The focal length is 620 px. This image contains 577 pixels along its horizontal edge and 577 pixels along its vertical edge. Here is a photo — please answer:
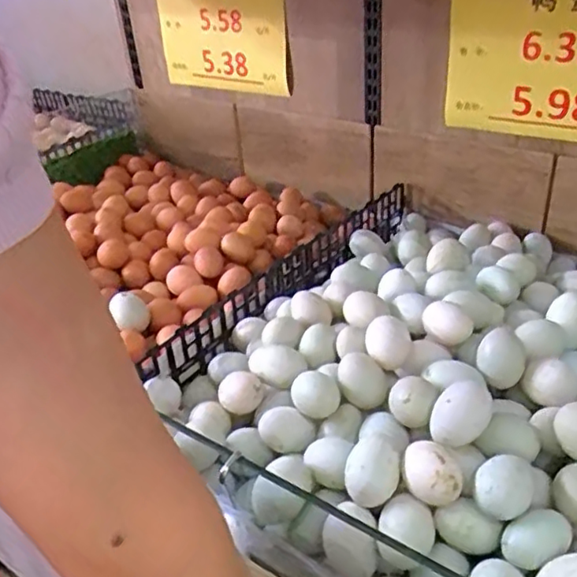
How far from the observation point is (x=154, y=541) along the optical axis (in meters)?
0.244

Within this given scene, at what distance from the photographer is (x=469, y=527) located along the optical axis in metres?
0.476

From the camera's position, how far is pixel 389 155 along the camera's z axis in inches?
40.80

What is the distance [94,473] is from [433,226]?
856mm

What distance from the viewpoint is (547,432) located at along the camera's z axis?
1.717 feet

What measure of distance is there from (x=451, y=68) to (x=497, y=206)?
0.241 m

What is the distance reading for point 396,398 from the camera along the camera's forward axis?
55.5 cm

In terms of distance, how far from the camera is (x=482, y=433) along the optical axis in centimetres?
52.2

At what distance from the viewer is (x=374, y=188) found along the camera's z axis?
110.7cm

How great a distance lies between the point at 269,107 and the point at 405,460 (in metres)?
0.713

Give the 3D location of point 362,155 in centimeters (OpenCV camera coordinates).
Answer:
(12.3, -21.9, 102.0)

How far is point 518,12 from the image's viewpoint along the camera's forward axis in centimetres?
66.9

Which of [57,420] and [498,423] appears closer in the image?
[57,420]

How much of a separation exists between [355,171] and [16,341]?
2.882 feet

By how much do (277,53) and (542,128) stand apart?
42.6 centimetres

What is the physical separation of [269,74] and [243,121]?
0.123 metres

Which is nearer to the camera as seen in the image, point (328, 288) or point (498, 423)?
point (498, 423)

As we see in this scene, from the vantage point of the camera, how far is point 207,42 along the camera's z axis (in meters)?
1.049

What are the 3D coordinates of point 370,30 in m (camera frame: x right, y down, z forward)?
(0.114, -0.359, 0.862)

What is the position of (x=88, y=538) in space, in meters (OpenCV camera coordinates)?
(-0.075, 0.095, 0.235)

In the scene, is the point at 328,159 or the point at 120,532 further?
the point at 328,159

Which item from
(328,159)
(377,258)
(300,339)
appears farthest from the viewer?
(328,159)

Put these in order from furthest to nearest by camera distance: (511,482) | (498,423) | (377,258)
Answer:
(377,258), (498,423), (511,482)
